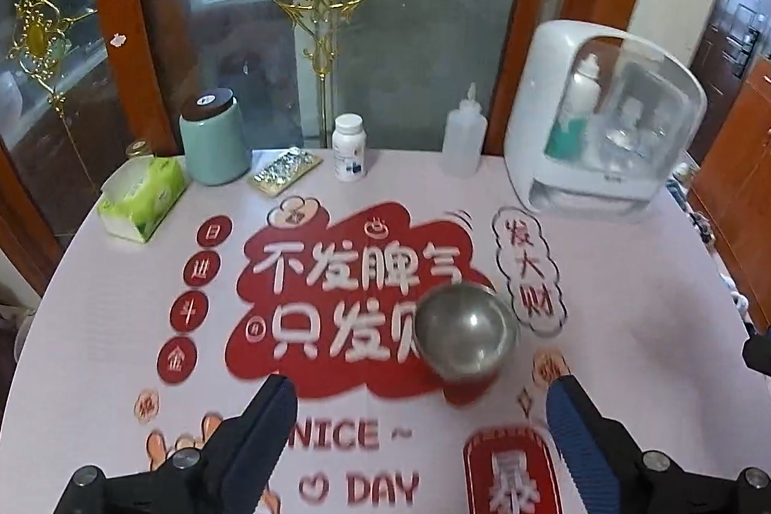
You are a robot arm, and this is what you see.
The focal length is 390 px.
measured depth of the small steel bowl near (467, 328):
41.6 centimetres
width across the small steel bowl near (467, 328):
10.9 centimetres
